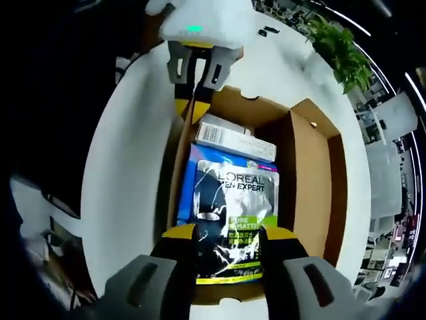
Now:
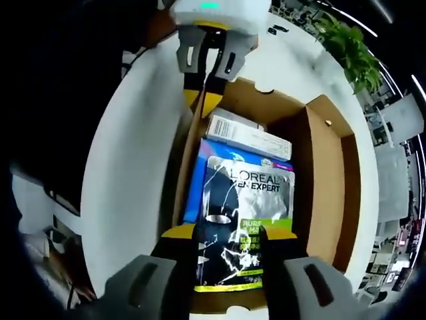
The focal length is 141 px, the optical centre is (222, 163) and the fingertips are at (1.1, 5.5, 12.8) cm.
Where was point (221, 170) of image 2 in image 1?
[210, 172]
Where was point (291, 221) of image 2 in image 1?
[276, 218]
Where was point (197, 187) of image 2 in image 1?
[188, 188]
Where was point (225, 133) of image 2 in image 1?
[213, 138]
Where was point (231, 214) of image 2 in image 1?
[219, 211]
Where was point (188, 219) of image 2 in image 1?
[182, 217]
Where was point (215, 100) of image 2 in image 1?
[204, 108]
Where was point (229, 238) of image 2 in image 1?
[219, 233]
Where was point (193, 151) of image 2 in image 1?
[184, 155]
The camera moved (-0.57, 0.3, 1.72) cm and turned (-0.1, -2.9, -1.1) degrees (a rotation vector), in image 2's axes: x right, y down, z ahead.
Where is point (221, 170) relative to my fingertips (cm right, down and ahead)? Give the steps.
Same point in image 1: (210, 172)
Lens distortion: small
Corrected for the turn = (210, 172) rotated by (0.1, 2.9, 1.1) degrees = (217, 172)
Shift in x = 217 - 221 = -4 px, too small to triangulate
Depth by eye ~ 15.8 cm
Right of the camera = (x - centre x) * depth / focal length = (221 - 222) * 15.8 / 141 = -0.1 cm
Down from the camera = (y - centre y) * depth / focal length = (170 - 163) * 15.8 / 141 = 0.8 cm
Offset = (right, down, depth) - fingertips = (-0.1, 0.8, 15.8) - (1.1, 5.5, 12.8) = (-1.2, -4.7, 3.0) cm
Between the fingers? no
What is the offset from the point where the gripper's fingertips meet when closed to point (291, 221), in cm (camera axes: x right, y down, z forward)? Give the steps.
Same point in image 1: (276, 218)
Lens distortion: too large to triangulate
Depth by eye ~ 15.9 cm
Right of the camera ~ 9.2 cm
Down from the camera ~ 7.7 cm
Offset = (right, down, depth) - fingertips = (9.2, 7.7, 15.9) - (1.1, 5.5, 12.8) = (8.1, 2.2, 3.1) cm
Between the fingers? no
